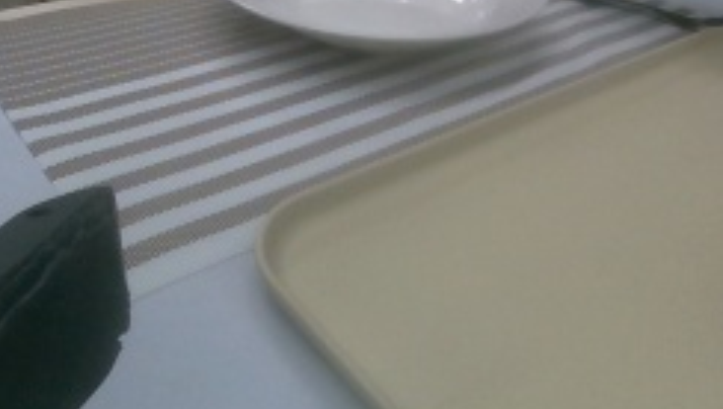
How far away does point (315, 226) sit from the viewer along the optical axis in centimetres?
25.2

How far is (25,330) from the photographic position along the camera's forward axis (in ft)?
0.222

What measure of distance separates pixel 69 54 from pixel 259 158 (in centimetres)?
15.2

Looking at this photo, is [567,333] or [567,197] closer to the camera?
[567,333]

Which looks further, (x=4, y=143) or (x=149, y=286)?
(x=4, y=143)

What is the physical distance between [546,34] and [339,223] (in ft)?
0.801

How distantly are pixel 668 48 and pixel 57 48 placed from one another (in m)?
0.361

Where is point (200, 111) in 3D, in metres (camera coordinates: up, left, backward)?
(0.047, 0.081, -0.321)

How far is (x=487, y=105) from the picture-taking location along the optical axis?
1.121 ft

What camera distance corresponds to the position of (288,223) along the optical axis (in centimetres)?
24.5

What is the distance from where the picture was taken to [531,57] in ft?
1.282

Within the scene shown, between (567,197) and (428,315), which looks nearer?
(428,315)

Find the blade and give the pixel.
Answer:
(688, 19)

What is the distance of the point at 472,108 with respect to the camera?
0.339m

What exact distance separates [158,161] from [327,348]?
0.135 meters

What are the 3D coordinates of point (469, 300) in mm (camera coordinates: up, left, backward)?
(-34, -38, -228)

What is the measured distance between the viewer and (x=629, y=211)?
273 mm

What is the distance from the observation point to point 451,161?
29.2cm
